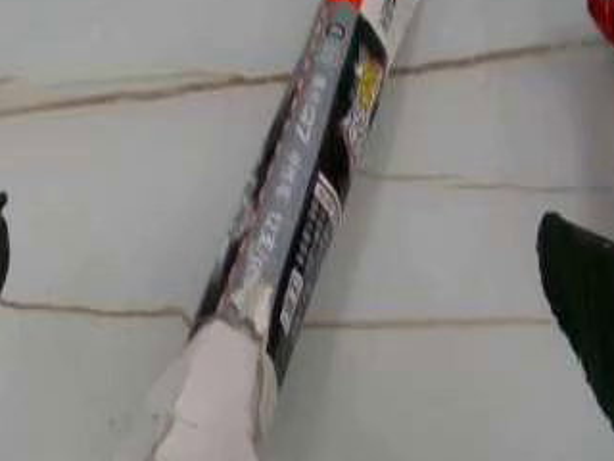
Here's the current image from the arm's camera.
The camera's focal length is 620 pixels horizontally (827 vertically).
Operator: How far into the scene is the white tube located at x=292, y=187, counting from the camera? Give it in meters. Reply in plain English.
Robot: The white tube located at x=292, y=187 sits 0.198 m from the camera.
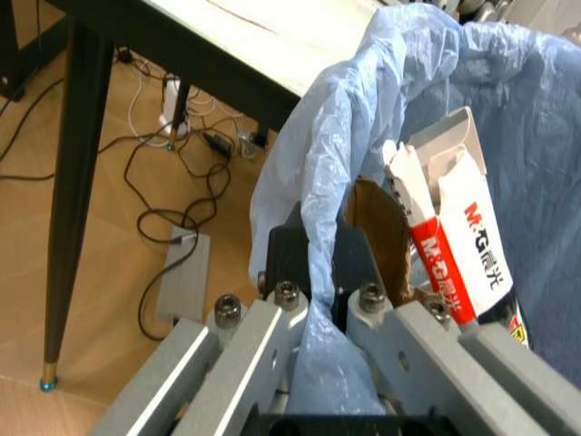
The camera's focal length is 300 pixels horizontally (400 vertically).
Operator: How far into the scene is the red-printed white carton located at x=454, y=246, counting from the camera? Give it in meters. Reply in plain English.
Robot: The red-printed white carton located at x=454, y=246 sits 0.126 m from the camera.
